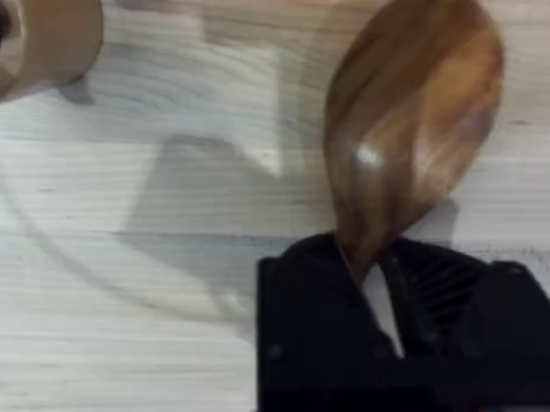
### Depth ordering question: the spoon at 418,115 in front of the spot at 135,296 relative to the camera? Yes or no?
yes

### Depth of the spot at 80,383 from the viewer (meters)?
0.251 meters

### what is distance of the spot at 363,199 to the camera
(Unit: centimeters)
17.3 centimeters

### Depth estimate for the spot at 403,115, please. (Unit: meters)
0.161 meters

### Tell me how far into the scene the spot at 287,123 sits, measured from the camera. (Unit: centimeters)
18.6 centimeters

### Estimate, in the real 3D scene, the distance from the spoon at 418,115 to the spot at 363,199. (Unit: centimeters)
3.9 centimeters

